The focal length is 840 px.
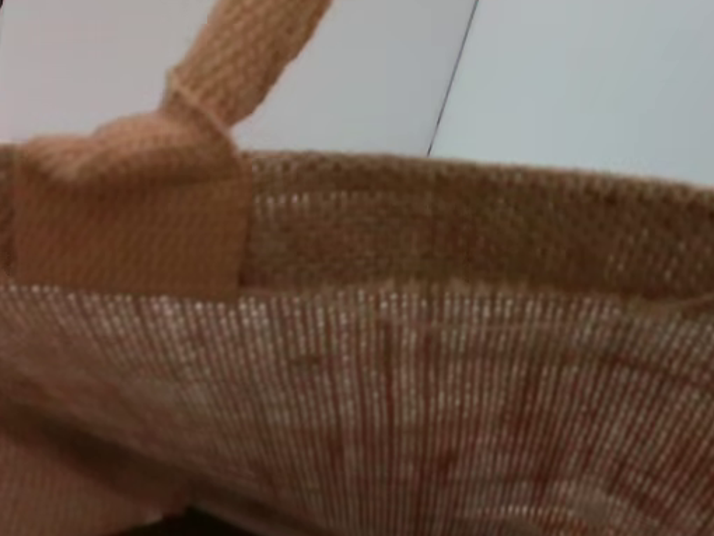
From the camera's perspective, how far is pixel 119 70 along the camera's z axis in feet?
2.638

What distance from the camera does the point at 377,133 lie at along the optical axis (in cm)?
85.0

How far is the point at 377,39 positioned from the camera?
0.835 m

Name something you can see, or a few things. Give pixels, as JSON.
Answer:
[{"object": "handle", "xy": [255, 41]}]

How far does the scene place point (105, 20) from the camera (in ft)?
2.574

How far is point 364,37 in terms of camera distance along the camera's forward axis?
2.729ft
